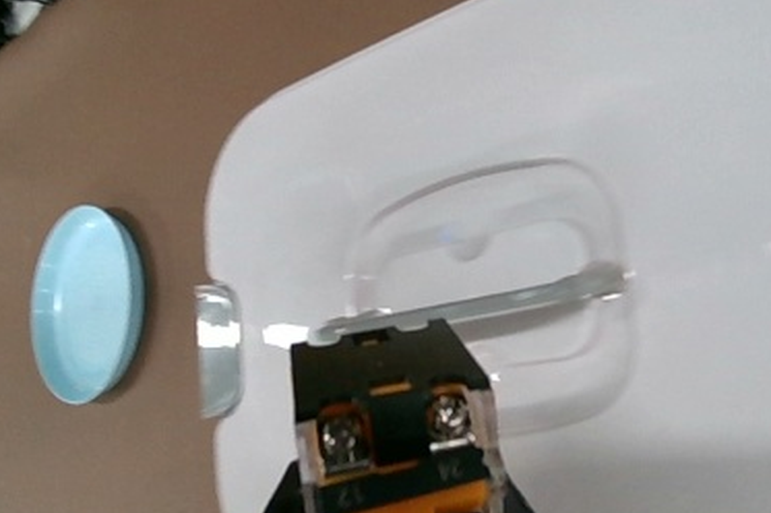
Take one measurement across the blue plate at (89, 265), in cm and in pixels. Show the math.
Actual span ≈ 18.2 cm
Opposite edges: (87, 205), (87, 400)
Apparent span = 400 - 205 = 195 px
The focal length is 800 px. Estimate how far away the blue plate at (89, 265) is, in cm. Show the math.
Depth = focal length · actual span / apparent span = 800 · 18.2 / 195 = 74.7 cm
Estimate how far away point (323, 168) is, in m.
0.35
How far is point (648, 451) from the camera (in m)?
0.25
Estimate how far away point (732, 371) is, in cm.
23.6
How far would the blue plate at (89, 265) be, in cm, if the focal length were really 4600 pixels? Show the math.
Depth = focal length · actual span / apparent span = 4600 · 18.2 / 195 = 429.3 cm
